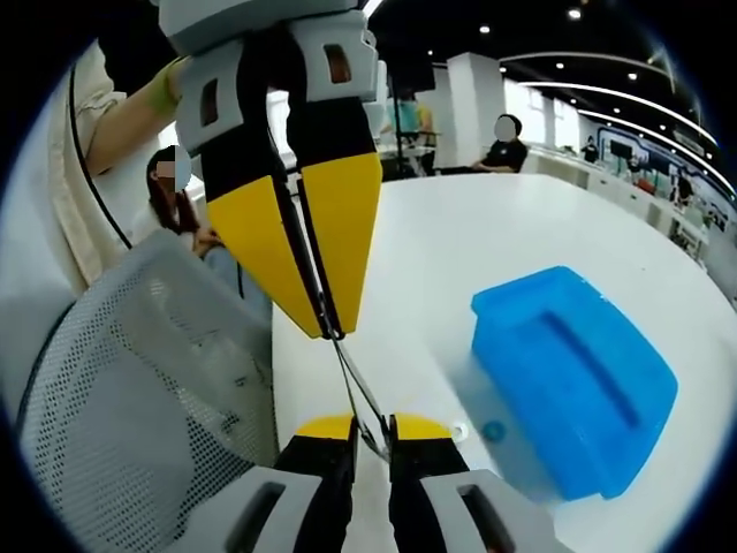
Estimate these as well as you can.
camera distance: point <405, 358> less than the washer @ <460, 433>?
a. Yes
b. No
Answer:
b
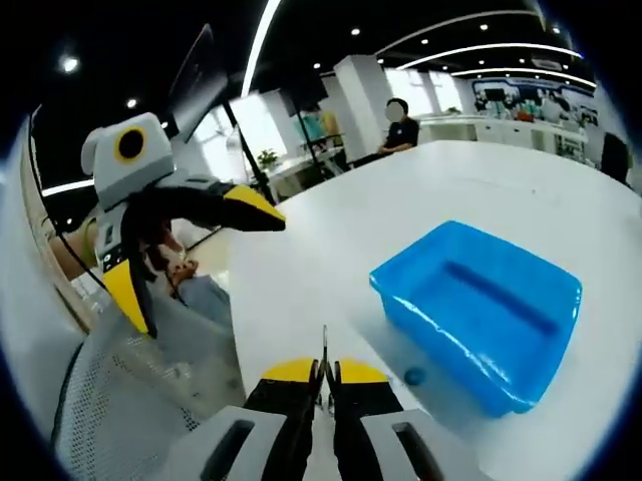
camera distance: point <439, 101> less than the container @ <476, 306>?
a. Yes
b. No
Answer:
b
